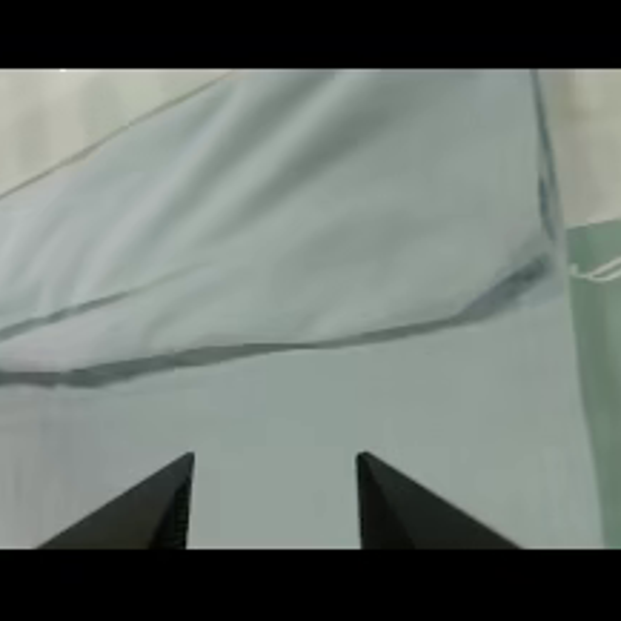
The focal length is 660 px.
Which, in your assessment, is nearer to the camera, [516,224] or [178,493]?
[178,493]

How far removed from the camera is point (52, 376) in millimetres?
489

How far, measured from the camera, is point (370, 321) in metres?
0.341

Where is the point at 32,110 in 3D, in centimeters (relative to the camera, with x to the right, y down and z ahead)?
(-20.9, -15.1, 49.2)

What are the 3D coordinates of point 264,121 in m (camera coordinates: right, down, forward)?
(-0.026, -0.108, 0.380)

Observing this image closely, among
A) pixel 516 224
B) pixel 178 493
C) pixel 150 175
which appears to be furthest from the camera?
pixel 150 175

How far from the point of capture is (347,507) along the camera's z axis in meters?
0.346

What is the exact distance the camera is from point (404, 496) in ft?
0.519

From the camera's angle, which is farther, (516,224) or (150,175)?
(150,175)

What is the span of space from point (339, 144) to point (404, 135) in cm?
3.8

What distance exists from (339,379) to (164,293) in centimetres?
13.9

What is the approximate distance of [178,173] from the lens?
16.37 inches

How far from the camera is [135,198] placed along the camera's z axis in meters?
0.437

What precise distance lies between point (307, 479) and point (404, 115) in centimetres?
19.7

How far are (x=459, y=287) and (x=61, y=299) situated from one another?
30.5cm

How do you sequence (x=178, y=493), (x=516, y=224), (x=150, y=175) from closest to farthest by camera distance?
1. (x=178, y=493)
2. (x=516, y=224)
3. (x=150, y=175)

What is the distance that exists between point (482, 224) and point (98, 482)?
32.0cm

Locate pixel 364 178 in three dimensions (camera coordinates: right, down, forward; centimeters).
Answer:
(2.8, -6.8, 34.5)

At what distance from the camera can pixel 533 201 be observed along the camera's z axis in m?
0.300

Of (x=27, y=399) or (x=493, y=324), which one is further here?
(x=27, y=399)

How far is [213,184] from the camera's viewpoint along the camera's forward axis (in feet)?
1.317

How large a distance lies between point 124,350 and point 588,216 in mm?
298

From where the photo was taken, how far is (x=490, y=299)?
0.309 meters
